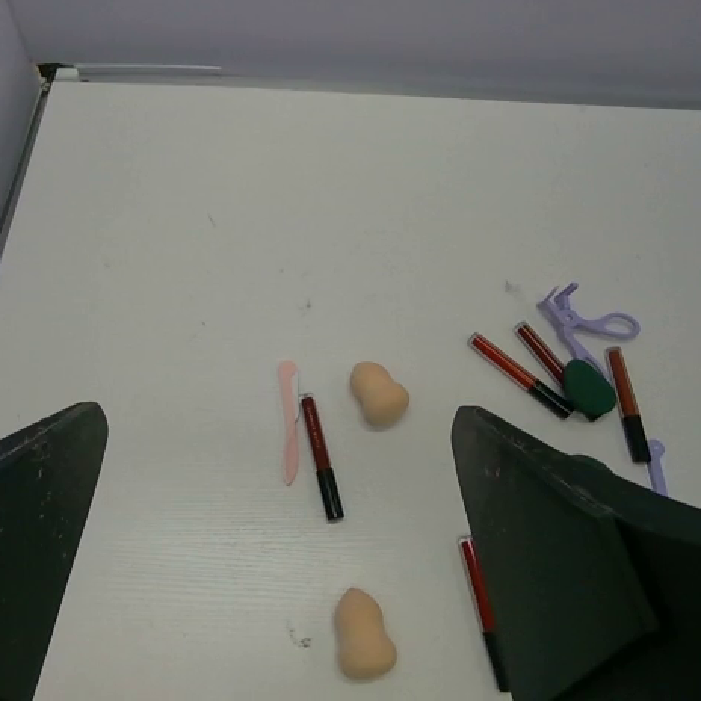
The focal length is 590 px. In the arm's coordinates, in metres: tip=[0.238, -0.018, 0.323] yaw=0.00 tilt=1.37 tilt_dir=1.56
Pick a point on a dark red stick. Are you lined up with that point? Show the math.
Dark red stick: at (321, 457)
Going straight down, the gripper lands at: (275, 574)
Offset right in the picture ≈ 0.034 m
Offset up in the picture ≈ 0.085 m
Picture right, in the arm's axes = (cos(yaw), sin(yaw)) = (cos(0.00), sin(0.00)) = (1.000, 0.000)
Picture up, in the arm's axes = (-sin(yaw), cos(yaw)) = (0.000, 1.000)
Move = offset right · picture right + offset up · picture up = 0.034 · (1.000, 0.000) + 0.085 · (0.000, 1.000) = (0.034, 0.085) m
Target = tip + move = (0.238, -0.018) + (0.034, 0.085) = (0.272, 0.067) m
Length of the move = √(0.034² + 0.085²) = 0.092 m
Lined up (within 0.02 m)? 0.092 ≥ 0.02, so no
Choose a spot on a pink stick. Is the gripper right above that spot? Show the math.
Pink stick: at (289, 420)
Going straight down, the gripper lands at: (275, 574)
Offset right in the picture ≈ 0.009 m
Offset up in the picture ≈ 0.118 m
Picture right, in the arm's axes = (cos(yaw), sin(yaw)) = (cos(0.00), sin(0.00)) = (1.000, 0.000)
Picture up, in the arm's axes = (-sin(yaw), cos(yaw)) = (0.000, 1.000)
Move = offset right · picture right + offset up · picture up = 0.009 · (1.000, 0.000) + 0.118 · (0.000, 1.000) = (0.009, 0.118) m
Target = tip + move = (0.238, -0.018) + (0.009, 0.118) = (0.247, 0.100) m
Length of the move = √(0.009² + 0.118²) = 0.118 m
Lined up (within 0.02 m)? 0.118 ≥ 0.02, so no
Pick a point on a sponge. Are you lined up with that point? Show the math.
Sponge: at (378, 395)
Going straight down, the gripper lands at: (275, 574)
Offset right in the picture ≈ 0.077 m
Offset up in the picture ≈ 0.128 m
Picture right, in the arm's axes = (cos(yaw), sin(yaw)) = (cos(0.00), sin(0.00)) = (1.000, 0.000)
Picture up, in the arm's axes = (-sin(yaw), cos(yaw)) = (0.000, 1.000)
Move = offset right · picture right + offset up · picture up = 0.077 · (1.000, 0.000) + 0.128 · (0.000, 1.000) = (0.077, 0.128) m
Target = tip + move = (0.238, -0.018) + (0.077, 0.128) = (0.315, 0.110) m
Length of the move = √(0.077² + 0.128²) = 0.149 m
Lined up (within 0.02 m)? 0.149 ≥ 0.02, so no
